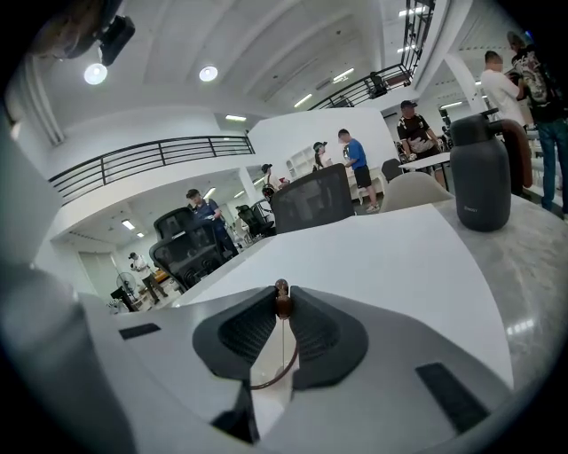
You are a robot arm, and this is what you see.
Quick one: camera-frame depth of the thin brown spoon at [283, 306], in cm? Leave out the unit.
9.0
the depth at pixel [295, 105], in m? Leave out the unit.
4.681
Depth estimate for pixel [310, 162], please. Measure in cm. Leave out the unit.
324.4
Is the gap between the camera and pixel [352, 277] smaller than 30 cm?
Yes.
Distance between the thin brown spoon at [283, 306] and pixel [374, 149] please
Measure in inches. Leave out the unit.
134.0
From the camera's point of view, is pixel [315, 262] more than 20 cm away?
Yes.
